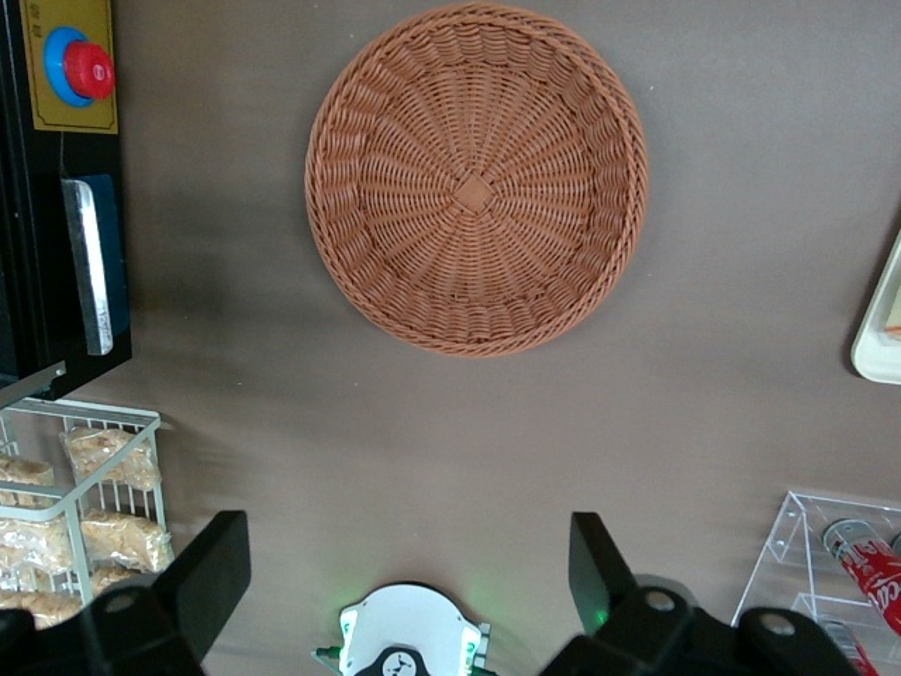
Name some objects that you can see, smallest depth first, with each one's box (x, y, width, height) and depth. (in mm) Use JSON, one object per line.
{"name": "round brown wicker basket", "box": [305, 4, 343, 352], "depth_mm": 502}
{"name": "packaged bread", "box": [0, 515, 73, 60], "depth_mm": 527}
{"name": "red soda can", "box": [822, 520, 79, 114], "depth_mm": 574}
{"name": "packaged bread", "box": [0, 592, 82, 38], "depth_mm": 584}
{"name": "packaged bread", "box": [0, 453, 53, 55], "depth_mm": 586}
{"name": "packaged bread", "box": [61, 427, 99, 65], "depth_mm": 620}
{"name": "clear acrylic rack", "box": [732, 492, 169, 183], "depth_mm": 645}
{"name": "packaged bread", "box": [82, 510, 93, 62], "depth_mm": 648}
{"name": "packaged bread", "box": [90, 565, 51, 31], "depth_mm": 654}
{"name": "white wire basket", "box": [0, 399, 166, 205], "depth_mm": 660}

